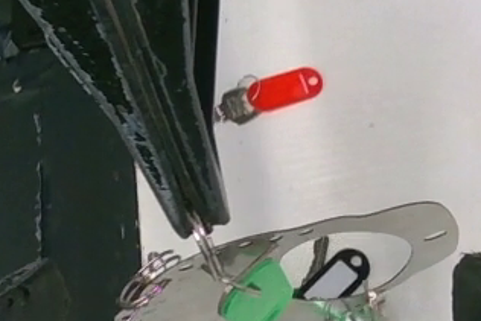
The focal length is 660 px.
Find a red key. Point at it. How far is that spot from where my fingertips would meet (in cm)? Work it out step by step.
Where the fingertips would meet: at (257, 273), depth ≈ 14.9 cm
Red key: at (296, 85), depth ≈ 41.0 cm
Forward = object depth - fingertip depth = 41.0 - 14.9 = 26.1 cm
Right of the fingertips ≈ 2.2 cm
Down from the fingertips ≈ -8.5 cm
Total distance = sqrt(forward^2 + right^2 + down^2) = sqrt(26.1^2 + 2.2^2 + (-8.5)^2) = 27.5 cm
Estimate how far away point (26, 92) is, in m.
0.44
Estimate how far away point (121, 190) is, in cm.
40.3
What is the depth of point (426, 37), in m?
0.42
